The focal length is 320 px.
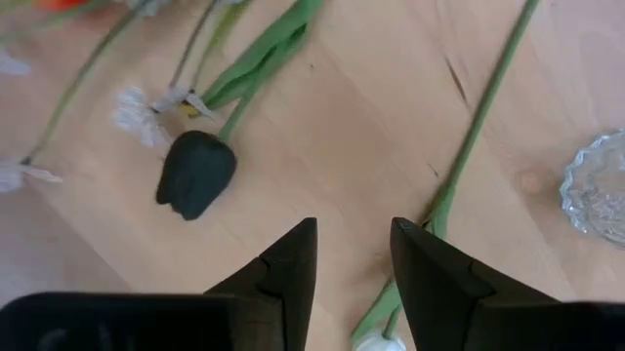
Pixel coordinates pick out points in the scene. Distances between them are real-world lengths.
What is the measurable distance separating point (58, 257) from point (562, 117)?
1.018 feet

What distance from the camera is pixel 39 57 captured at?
16.8cm

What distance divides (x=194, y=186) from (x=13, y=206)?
4.89 inches

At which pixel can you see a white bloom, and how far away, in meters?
[467, 145], 0.181 meters

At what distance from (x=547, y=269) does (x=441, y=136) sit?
0.366 ft

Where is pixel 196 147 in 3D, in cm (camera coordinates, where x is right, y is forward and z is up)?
(-5.7, 15.1, 1.5)

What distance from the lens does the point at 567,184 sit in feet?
0.612

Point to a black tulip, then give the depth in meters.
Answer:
(195,178), 0.151 meters

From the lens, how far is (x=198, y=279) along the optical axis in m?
0.194

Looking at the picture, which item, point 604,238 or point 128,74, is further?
point 604,238

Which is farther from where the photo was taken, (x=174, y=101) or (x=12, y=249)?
(x=12, y=249)

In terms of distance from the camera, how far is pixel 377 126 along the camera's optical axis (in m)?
0.178

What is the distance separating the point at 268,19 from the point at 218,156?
0.076m

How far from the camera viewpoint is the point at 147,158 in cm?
17.9

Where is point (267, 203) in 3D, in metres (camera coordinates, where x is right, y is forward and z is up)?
(-0.028, 0.186, -0.014)

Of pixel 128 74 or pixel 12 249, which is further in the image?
pixel 12 249

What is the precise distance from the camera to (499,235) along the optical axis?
0.630 ft

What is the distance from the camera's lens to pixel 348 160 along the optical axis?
18.2cm

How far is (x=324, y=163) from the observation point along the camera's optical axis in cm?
18.2
